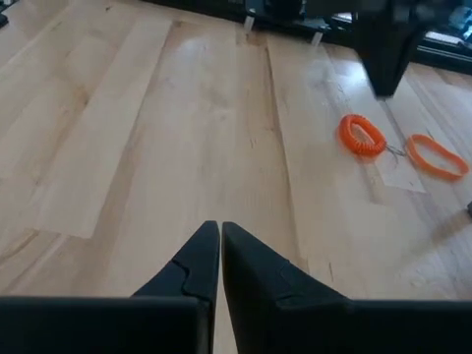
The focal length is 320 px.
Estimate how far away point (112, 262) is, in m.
0.191
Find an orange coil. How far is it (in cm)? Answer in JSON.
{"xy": [366, 148], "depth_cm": 30.7}
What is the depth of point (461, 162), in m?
0.326
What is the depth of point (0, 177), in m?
0.218
